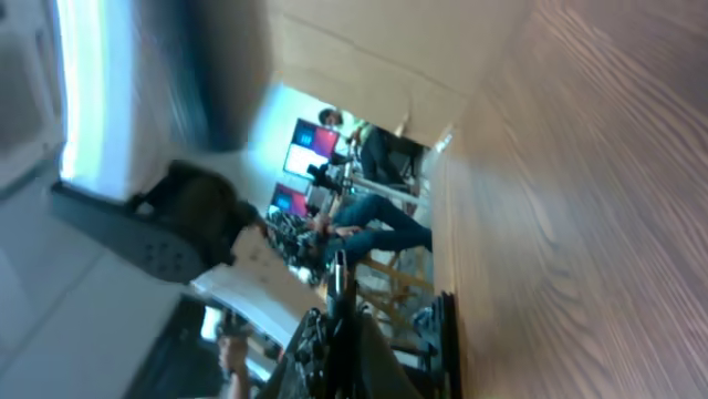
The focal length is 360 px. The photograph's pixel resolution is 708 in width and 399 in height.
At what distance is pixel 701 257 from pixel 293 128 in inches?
177.19

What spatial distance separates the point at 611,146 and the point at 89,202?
0.480 meters

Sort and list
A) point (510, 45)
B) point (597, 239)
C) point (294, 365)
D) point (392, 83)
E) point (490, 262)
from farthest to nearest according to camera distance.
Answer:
1. point (392, 83)
2. point (510, 45)
3. point (490, 262)
4. point (597, 239)
5. point (294, 365)

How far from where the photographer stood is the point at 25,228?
3.349 metres

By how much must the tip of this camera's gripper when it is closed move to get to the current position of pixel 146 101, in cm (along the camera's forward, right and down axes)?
(14.7, -13.8, -10.0)

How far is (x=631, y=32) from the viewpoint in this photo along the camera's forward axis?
406 mm

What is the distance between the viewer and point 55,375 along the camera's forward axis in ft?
10.852

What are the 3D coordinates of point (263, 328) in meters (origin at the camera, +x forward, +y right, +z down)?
(0.355, -0.086, 0.129)

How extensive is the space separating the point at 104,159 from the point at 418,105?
727mm

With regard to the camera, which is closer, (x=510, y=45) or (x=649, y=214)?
(x=649, y=214)

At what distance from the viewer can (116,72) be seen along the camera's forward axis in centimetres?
22.7

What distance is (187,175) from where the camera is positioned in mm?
317

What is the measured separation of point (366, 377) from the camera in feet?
0.199

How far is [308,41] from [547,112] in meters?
0.587

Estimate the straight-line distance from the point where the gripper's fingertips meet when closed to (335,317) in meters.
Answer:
0.012

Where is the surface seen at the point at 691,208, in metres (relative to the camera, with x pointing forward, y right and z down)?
(0.268, 0.257, 0.008)

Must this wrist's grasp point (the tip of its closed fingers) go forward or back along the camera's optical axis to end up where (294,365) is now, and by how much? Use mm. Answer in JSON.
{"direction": "back", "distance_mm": 26}

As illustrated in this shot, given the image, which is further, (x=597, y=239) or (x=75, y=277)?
(x=75, y=277)

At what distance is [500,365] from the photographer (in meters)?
0.394

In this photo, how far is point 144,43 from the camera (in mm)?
221

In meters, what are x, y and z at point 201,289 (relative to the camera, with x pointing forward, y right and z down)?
(0.322, -0.134, 0.083)

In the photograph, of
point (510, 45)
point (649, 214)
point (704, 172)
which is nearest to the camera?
point (704, 172)

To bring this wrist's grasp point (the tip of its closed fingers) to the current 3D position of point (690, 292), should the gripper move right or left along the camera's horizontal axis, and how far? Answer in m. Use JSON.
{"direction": "right", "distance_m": 0.237}

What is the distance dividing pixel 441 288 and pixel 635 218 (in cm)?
34.3

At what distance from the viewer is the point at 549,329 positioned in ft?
1.144

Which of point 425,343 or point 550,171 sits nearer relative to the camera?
point 550,171

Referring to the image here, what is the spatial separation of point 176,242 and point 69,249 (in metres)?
4.451
